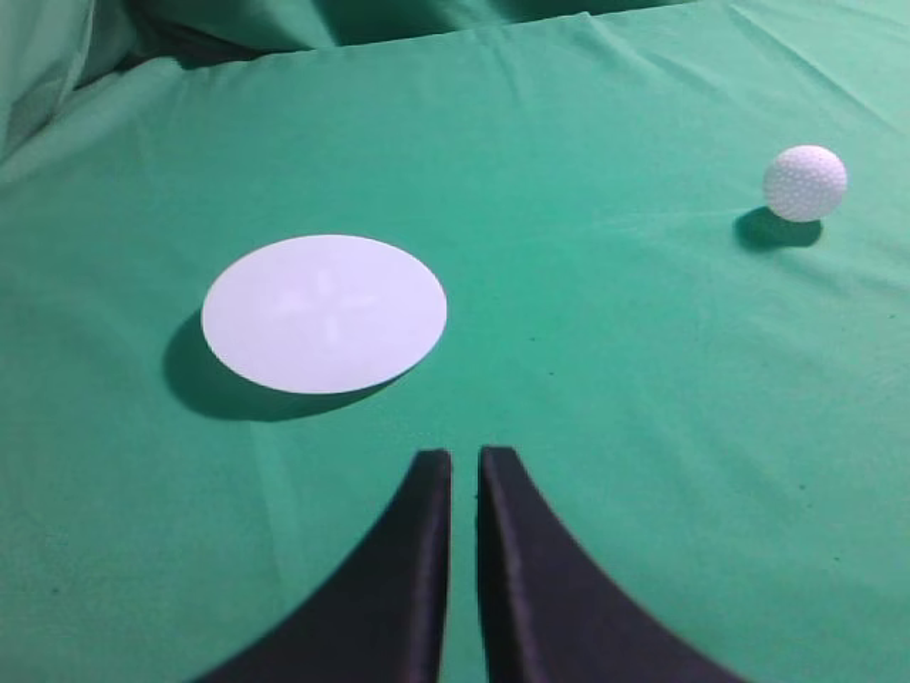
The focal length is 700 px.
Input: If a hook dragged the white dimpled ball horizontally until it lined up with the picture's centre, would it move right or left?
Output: Left.
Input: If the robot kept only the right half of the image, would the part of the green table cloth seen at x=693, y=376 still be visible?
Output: Yes.
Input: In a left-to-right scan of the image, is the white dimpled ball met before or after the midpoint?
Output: After.
